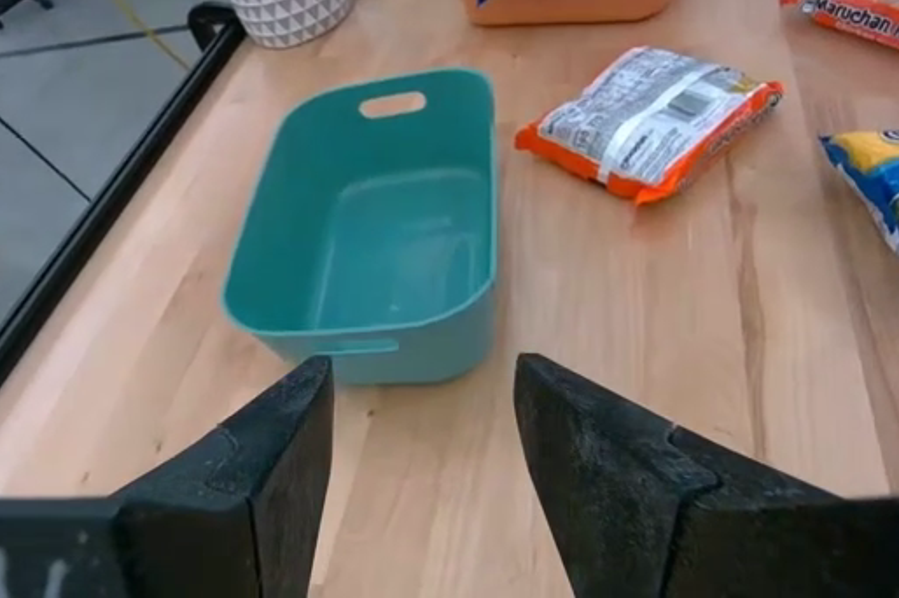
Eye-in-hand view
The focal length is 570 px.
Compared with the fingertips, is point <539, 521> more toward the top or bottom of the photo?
bottom
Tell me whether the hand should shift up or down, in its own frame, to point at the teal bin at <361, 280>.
down
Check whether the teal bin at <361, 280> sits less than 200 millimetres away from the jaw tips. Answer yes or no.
no
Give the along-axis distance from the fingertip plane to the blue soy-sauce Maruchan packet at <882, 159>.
about 198 millimetres
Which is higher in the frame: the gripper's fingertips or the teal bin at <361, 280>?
the teal bin at <361, 280>
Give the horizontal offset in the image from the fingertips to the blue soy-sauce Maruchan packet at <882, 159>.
right 251 millimetres
